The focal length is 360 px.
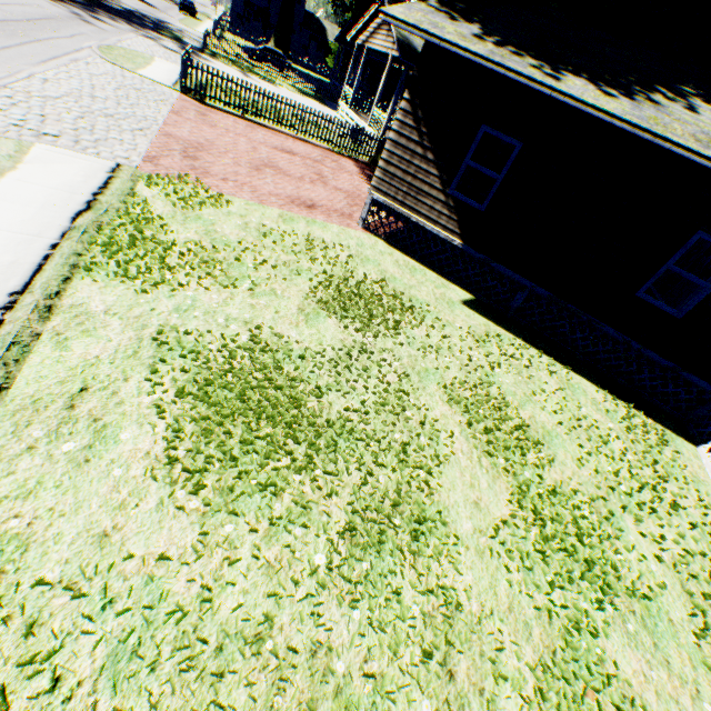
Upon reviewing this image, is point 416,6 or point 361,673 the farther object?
point 416,6

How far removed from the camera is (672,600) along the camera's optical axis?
180 inches

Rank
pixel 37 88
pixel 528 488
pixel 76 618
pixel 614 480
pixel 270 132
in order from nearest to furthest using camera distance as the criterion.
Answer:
pixel 76 618 < pixel 528 488 < pixel 614 480 < pixel 37 88 < pixel 270 132

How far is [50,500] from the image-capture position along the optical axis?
296cm

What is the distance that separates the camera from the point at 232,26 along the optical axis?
161 feet

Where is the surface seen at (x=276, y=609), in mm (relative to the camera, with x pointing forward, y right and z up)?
(2979, -666, -2127)

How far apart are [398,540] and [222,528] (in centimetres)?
182

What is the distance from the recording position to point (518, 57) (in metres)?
7.02

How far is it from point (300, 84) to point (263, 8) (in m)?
34.8

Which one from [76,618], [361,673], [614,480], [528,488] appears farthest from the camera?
[614,480]

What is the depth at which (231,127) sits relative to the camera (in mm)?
13859

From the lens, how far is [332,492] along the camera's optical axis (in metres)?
3.92

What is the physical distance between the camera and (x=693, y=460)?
7531 mm

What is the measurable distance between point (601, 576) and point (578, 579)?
1.40 ft

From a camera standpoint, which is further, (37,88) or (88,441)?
(37,88)

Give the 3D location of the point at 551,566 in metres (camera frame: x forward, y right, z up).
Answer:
(4.29, 2.37, -2.54)

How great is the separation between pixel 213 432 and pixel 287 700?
239cm

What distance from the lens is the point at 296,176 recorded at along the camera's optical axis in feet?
40.0

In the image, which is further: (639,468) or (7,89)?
(7,89)

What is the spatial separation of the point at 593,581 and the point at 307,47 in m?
75.0

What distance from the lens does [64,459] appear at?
3.23 metres

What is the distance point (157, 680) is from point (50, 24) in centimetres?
2420

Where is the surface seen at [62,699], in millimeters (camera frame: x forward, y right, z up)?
(2232, -1838, -2159)
